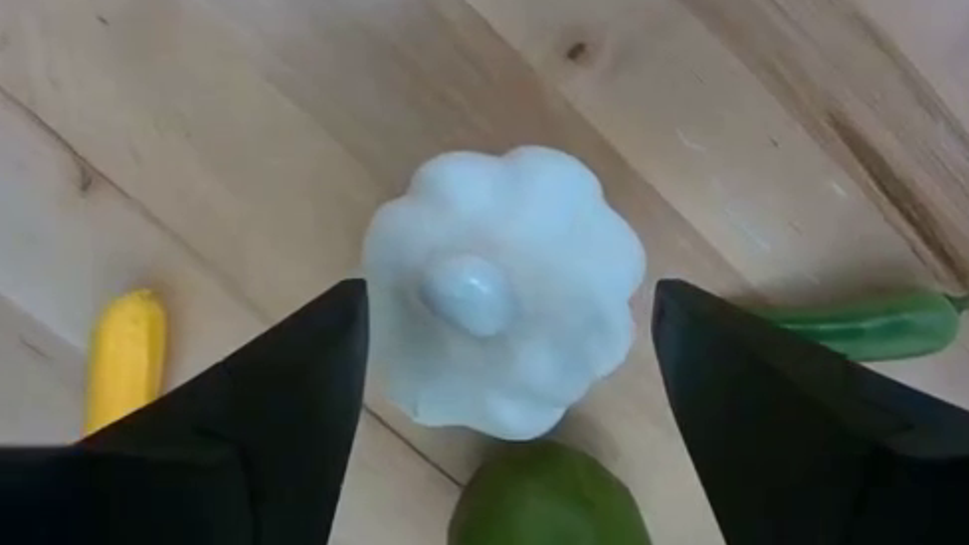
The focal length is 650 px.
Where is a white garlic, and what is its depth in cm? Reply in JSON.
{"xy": [504, 291], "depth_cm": 10.6}
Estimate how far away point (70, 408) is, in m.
0.174
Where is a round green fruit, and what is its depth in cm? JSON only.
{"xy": [550, 508], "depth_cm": 14.5}
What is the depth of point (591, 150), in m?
0.150
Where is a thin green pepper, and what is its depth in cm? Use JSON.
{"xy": [866, 325], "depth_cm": 15.1}
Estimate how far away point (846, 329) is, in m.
0.152
